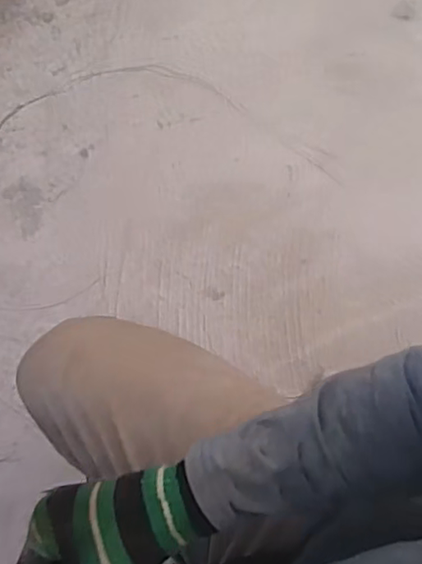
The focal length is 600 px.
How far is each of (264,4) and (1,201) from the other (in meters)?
0.573

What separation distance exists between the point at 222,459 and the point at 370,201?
2.042 ft

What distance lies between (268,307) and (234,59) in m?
0.446

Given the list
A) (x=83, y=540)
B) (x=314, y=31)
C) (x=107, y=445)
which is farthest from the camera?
(x=314, y=31)

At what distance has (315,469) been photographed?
40.0 centimetres

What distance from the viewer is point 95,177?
3.213 feet

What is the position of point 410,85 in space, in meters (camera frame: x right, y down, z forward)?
(0.337, -0.332, 0.983)

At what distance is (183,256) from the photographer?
3.076ft

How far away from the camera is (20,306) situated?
3.032 feet

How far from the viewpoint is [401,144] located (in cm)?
95.4

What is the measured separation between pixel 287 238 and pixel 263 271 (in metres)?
0.067

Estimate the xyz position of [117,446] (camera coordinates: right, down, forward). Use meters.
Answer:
(-0.086, 0.151, 0.580)

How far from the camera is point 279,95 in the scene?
1005mm

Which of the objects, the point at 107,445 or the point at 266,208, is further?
the point at 266,208

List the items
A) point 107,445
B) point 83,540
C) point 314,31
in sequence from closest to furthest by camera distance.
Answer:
point 83,540 → point 107,445 → point 314,31

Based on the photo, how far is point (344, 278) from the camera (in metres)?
0.908

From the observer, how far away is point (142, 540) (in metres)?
0.418

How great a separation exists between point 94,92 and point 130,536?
784 mm

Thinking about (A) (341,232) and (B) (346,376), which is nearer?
(B) (346,376)

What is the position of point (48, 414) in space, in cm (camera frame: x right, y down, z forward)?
(-16.0, 13.0, 61.8)

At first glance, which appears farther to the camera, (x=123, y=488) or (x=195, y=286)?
(x=195, y=286)

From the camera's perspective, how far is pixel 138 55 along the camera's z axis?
104.0cm

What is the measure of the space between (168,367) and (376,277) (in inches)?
16.68
